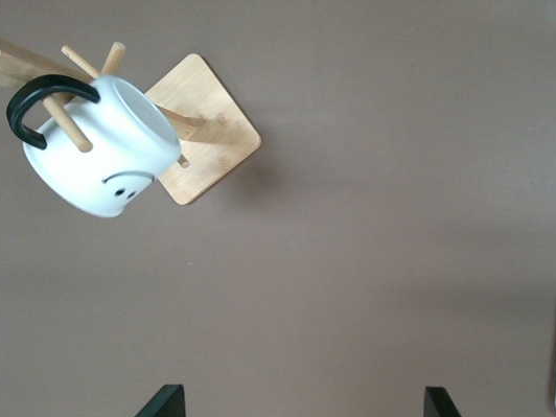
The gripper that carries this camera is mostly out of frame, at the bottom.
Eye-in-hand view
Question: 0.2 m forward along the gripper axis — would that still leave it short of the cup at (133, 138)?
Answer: No.

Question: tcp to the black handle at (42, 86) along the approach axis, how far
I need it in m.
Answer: Looks like 0.128 m.

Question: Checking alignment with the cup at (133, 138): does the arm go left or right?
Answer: My answer: left.

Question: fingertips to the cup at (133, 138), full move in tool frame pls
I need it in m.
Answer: The TCP reaches the cup at (133, 138) after a tool-frame translation of 0.140 m left, 0.138 m up and 0.154 m forward.

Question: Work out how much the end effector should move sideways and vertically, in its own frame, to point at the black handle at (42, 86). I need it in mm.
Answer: To center the black handle at (42, 86) on the tool axis, the gripper moves 189 mm left and 168 mm up.

